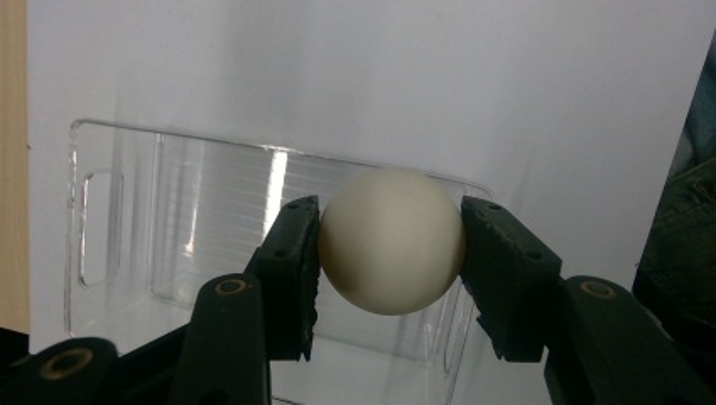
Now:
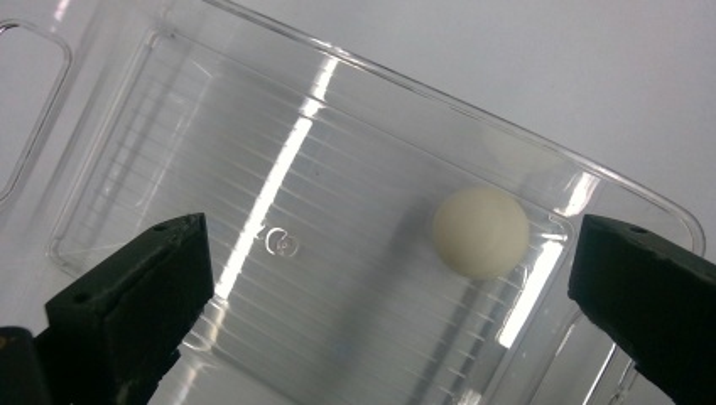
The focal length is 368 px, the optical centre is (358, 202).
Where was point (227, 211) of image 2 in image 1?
[248, 236]
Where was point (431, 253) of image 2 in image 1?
hidden
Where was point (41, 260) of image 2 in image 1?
[146, 300]
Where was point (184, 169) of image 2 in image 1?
[212, 217]
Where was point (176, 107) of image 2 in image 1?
[192, 178]
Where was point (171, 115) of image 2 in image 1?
[191, 185]
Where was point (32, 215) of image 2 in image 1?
[129, 273]
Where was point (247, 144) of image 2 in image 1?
[246, 189]
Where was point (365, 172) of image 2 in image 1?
[326, 186]
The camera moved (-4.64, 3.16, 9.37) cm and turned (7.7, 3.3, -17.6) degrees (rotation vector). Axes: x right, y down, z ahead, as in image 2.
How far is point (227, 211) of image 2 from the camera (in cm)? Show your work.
Same point in image 1: (248, 236)
Lens distortion: small
With the camera's turn undone = (248, 236) rotated by (-7.7, -3.3, 17.6) degrees = (210, 247)
Disparity in y = 247 - 211 = 36 px
Pixels from centre = 247 - 202 = 45 px
Depth = (focal length * move down - pixels from centre * move ahead) / disparity = (368 * 3.16 - 45 * 9.37) / 36 = (1162.88 - 421.65) / 36 = 741.23 / 36 = 20.6 cm
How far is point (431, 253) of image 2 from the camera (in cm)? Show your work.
Same point in image 1: hidden, so can't triangulate
Estimated depth ≈ 19.2 cm
